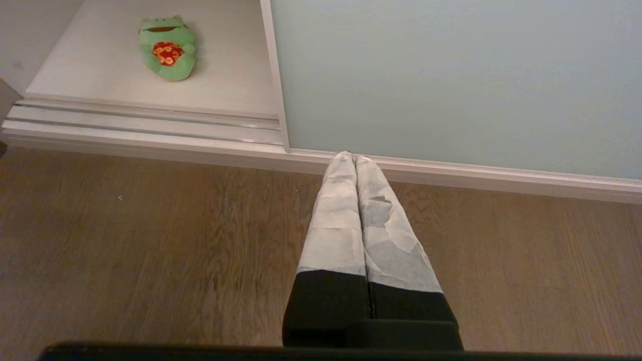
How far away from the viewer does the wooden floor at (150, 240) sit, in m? About 0.695 meters.
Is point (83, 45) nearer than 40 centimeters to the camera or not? Nope.
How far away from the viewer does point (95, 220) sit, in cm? About 70.9 centimeters.
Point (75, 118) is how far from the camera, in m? About 0.743 meters.
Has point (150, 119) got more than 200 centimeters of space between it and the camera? Nope.
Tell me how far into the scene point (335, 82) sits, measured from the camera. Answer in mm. About 520 millimeters.
